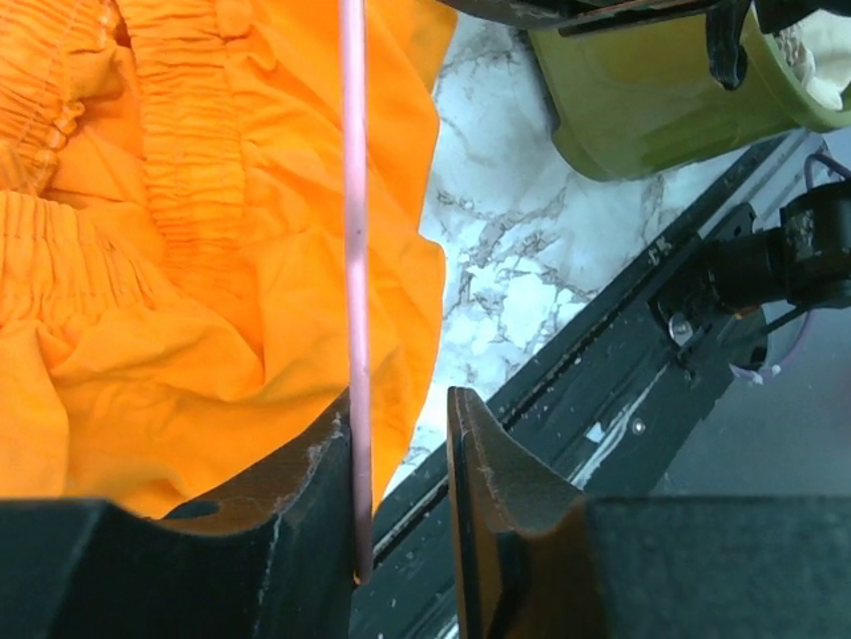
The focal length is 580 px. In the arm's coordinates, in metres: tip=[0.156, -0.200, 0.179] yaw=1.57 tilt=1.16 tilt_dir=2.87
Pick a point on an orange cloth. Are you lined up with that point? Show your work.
Orange cloth: at (111, 333)
Where the gripper would land if lowered straight down: (242, 422)
Gap right in the image ≈ -0.067 m
Gap up in the image ≈ 0.024 m
Image right, in the arm's axes = (cos(yaw), sin(yaw)) = (cos(1.57), sin(1.57)) = (0.001, 1.000)
Image up, in the arm's axes = (-sin(yaw), cos(yaw)) = (-1.000, 0.001)
Move = gap right × image right + gap up × image up = -0.067 × (0.001, 1.000) + 0.024 × (-1.000, 0.001) = (-0.024, -0.067) m
Goal = tip + move = (0.156, -0.200) + (-0.024, -0.067) = (0.132, -0.267) m
Length of the move = √((-0.024)² + (-0.067)²) = 0.071 m
Lined up (within 0.02 m)? 0.071 ≥ 0.02, so no
